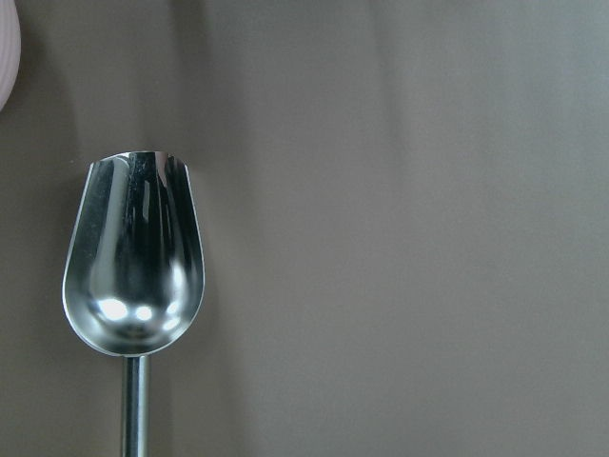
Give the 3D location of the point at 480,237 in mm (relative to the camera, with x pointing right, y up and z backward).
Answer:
(142, -8, -358)

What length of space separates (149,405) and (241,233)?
0.158 meters

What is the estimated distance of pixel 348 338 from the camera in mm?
359

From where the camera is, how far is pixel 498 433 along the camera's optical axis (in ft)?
1.208

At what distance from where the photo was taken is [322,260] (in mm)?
355

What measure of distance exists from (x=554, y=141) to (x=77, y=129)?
379 mm

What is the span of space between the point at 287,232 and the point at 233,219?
4.4cm

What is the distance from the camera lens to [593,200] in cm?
36.0

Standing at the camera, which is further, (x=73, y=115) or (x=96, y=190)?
(x=73, y=115)

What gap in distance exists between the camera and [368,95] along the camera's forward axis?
0.349 meters

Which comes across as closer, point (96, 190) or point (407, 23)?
point (96, 190)

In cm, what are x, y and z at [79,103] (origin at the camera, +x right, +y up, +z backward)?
(-17.6, 9.6, -34.1)

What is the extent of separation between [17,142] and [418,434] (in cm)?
39.8

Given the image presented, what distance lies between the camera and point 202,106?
0.345 m

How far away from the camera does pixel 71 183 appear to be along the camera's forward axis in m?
0.345

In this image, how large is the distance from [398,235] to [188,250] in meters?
0.164

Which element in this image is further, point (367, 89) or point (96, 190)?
point (367, 89)

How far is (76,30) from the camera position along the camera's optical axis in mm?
338

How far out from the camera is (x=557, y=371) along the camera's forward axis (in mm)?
367

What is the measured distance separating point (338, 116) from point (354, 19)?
0.076 meters

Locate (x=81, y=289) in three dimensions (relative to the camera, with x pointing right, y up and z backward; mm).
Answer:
(-159, -44, -311)
